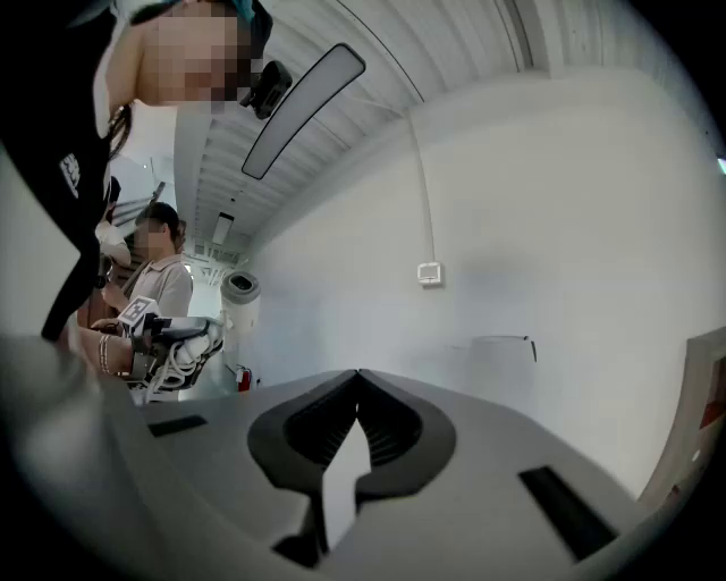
> The hair dryer at pixel <241, 291> closer than the spot at <473, 247>? (yes/no)
Yes
> What's the depth of the spot at <458, 250> in this frame? Answer in cm. Tell me briefly.
58.7 centimeters or so.
> The spot at <303, 274>: less than 60 centimeters from camera? (yes/no)
No
> What distance is the spot at <387, 250> from the camera at? Answer in cm. Tell me briefly.
Approximately 82.8 centimeters.
> Which is the closer of the two, the spot at <490, 381> or the spot at <290, 270>? Tell me briefly.
The closer one is the spot at <490, 381>.
> What's the distance to the spot at <307, 264> from the camera position? Answer in cm. Tell me briefly.
That's 134.9 centimeters.
